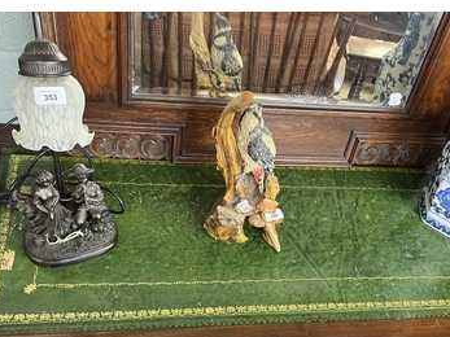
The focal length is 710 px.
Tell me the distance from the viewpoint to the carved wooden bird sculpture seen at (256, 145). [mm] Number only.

1187

